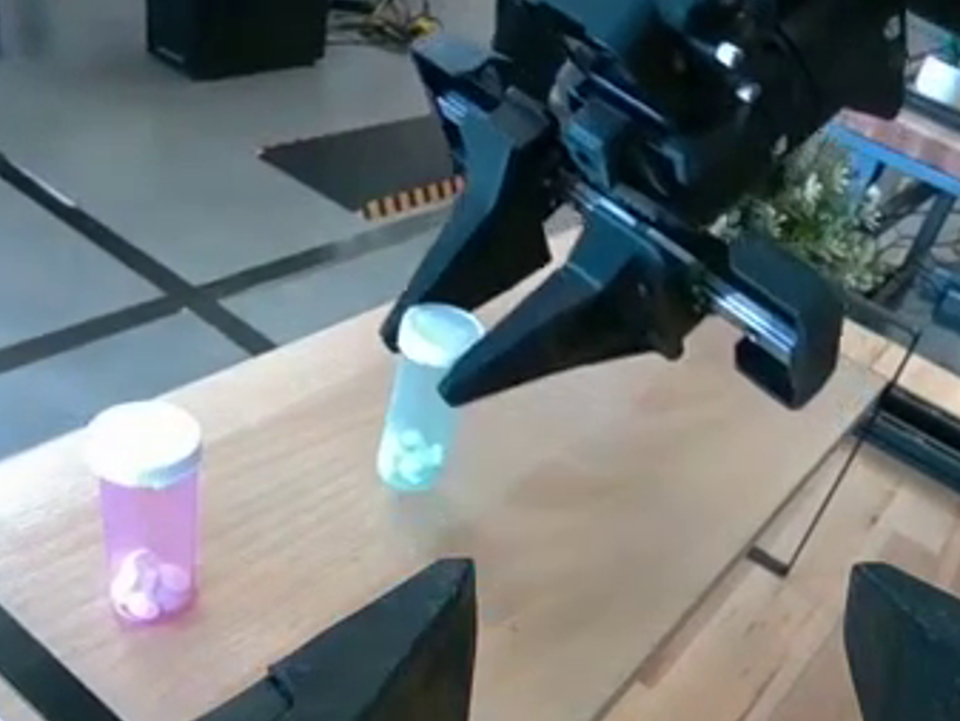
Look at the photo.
<question>I need to know whether the pale green bottle is less than 5 inches from the hand's fingertips.
A) Yes B) No</question>
<answer>B</answer>
